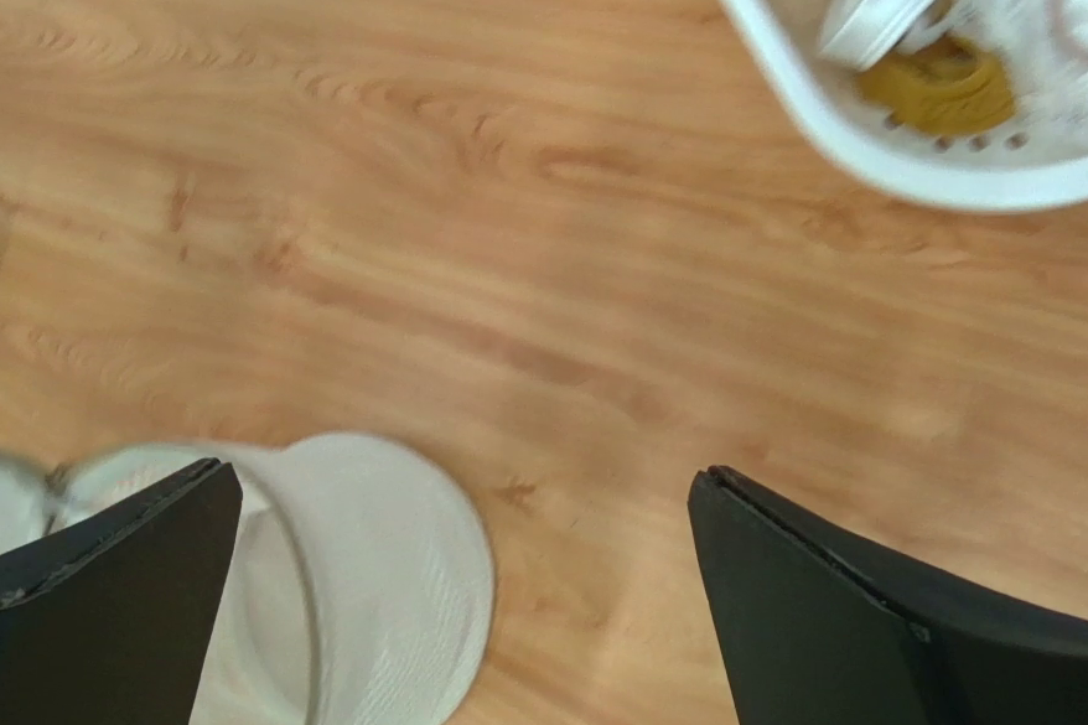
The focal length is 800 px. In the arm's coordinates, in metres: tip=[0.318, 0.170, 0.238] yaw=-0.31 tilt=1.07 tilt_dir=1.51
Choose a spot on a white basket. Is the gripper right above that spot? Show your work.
White basket: pixel (1010, 170)
Spot straight below the gripper: (678, 486)
Error right in the image ≈ 0.116 m
Error up in the image ≈ 0.089 m
Image right, in the arm's axes = (cos(yaw), sin(yaw)) = (cos(-0.31), sin(-0.31)) = (0.952, -0.305)
Image up, in the arm's axes = (-sin(yaw), cos(yaw)) = (0.305, 0.952)
Move = error right × image right + error up × image up = 0.116 × (0.952, -0.305) + 0.089 × (0.305, 0.952) = (0.138, 0.049) m
Target = tip + move = (0.318, 0.170) + (0.138, 0.049) = (0.456, 0.219) m
Length of the move = √(0.138² + 0.049²) = 0.146 m
Lined up (within 0.02 m)? 0.146 ≥ 0.02, so no
